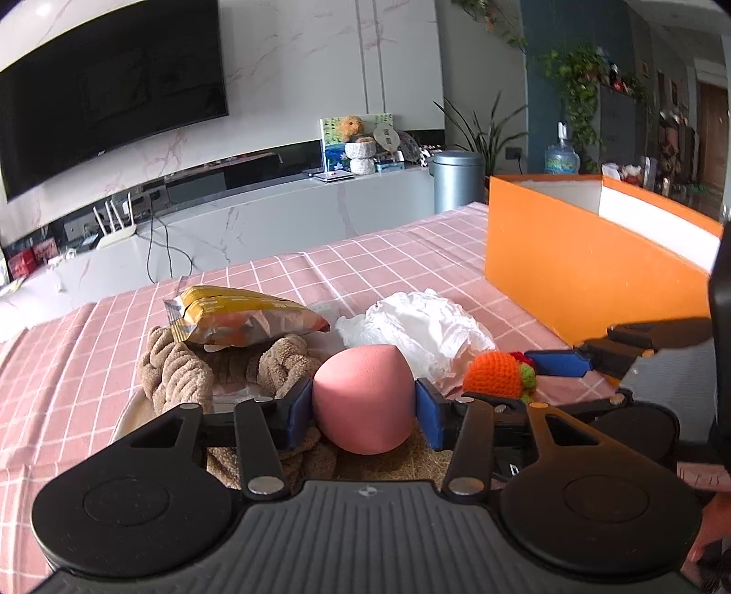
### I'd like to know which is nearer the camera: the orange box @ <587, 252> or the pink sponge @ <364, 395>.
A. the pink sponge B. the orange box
A. the pink sponge

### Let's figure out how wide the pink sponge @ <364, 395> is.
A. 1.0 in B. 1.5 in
B. 1.5 in

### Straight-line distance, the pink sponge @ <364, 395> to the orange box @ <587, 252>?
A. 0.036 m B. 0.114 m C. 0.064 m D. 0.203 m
D. 0.203 m

